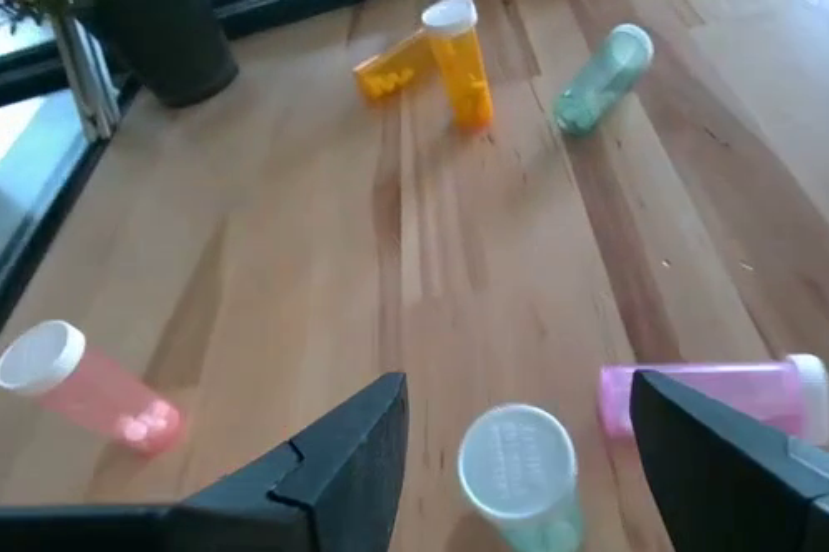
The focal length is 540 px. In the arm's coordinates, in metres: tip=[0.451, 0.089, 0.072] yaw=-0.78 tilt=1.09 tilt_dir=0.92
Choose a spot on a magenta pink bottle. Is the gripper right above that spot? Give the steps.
Magenta pink bottle: at (57, 371)
Spot straight below the gripper: (572, 519)
Error right in the image ~ -0.155 m
Error up in the image ~ 0.039 m
Image right, in the arm's axes = (cos(yaw), sin(yaw)) = (cos(-0.78), sin(-0.78)) = (0.711, -0.703)
Image up, in the arm's axes = (-sin(yaw), cos(yaw)) = (0.703, 0.711)
Move = error right * image right + error up * image up = -0.155 * (0.711, -0.703) + 0.039 * (0.703, 0.711) = (-0.083, 0.137) m
New position = tip + move = (0.451, 0.089) + (-0.083, 0.137) = (0.368, 0.226) m
Length of the move = sqrt((-0.083)**2 + 0.137**2) = 0.160 m
Lined up (within 0.02 m)? 0.160 >= 0.02, so no
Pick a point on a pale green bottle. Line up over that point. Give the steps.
Pale green bottle: at (620, 60)
Spot straight below the gripper: (572, 519)
Error right in the image ~ 0.054 m
Error up in the image ~ 0.223 m
Image right, in the arm's axes = (cos(yaw), sin(yaw)) = (cos(-0.78), sin(-0.78)) = (0.711, -0.703)
Image up, in the arm's axes = (-sin(yaw), cos(yaw)) = (0.703, 0.711)
Move = error right * image right + error up * image up = 0.054 * (0.711, -0.703) + 0.223 * (0.703, 0.711) = (0.195, 0.121) m
New position = tip + move = (0.451, 0.089) + (0.195, 0.121) = (0.646, 0.210) m
Length of the move = sqrt(0.195**2 + 0.121**2) = 0.229 m
Lined up before moving (within 0.02 m)? 0.229 >= 0.02, so no
